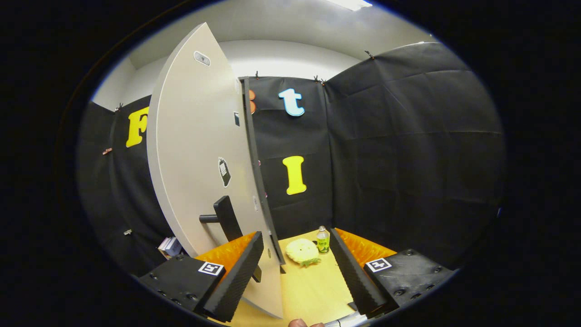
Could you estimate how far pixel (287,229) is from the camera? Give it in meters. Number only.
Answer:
1.048
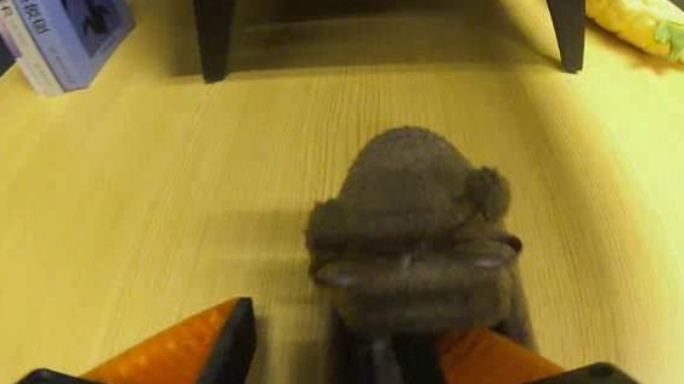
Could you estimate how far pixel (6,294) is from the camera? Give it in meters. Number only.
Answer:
0.210
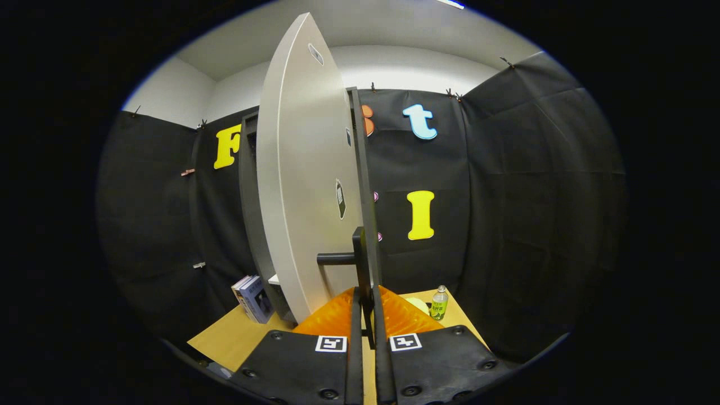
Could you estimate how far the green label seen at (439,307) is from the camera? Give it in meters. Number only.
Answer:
0.566
